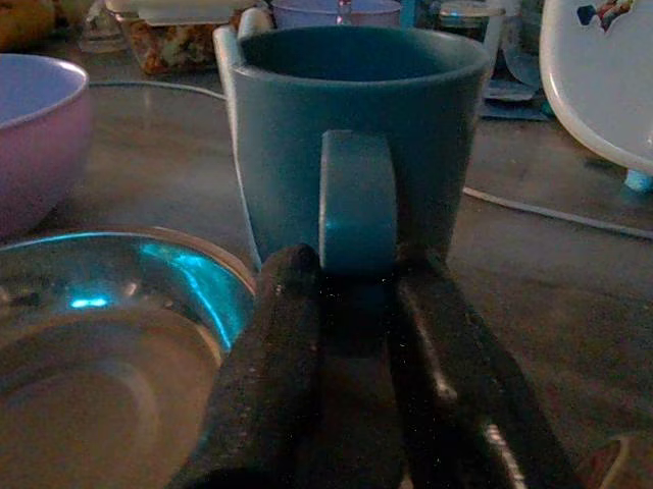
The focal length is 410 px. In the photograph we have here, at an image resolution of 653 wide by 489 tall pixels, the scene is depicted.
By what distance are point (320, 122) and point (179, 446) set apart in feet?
0.36

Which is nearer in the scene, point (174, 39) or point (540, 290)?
point (540, 290)

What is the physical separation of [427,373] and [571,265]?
19.3cm

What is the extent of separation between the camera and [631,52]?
260mm

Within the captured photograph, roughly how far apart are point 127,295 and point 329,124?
11.9 cm

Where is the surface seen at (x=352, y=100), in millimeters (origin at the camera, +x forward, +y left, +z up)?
(95, -6, 32)

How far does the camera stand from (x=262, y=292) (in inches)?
3.03

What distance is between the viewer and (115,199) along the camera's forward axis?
261 millimetres

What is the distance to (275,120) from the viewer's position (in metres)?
0.10

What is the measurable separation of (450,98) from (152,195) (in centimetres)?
21.4

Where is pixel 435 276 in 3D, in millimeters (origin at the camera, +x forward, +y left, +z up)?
(80, -21, -7)

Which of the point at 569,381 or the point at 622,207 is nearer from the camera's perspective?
the point at 569,381

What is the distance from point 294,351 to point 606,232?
24.5 cm

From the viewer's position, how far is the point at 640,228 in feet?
0.79

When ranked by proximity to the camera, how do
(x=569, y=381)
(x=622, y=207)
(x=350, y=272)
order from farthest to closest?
(x=622, y=207)
(x=569, y=381)
(x=350, y=272)

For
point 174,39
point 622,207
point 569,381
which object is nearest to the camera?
point 569,381

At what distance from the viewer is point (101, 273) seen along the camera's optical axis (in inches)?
6.61

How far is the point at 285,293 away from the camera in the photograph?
0.07m

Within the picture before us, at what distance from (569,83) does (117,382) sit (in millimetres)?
301

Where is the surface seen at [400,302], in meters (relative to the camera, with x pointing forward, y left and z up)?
(0.076, -0.014, -0.012)

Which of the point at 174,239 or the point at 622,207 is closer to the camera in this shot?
the point at 174,239

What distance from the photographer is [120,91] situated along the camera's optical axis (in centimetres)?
44.4

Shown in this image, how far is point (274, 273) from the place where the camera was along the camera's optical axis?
0.08m
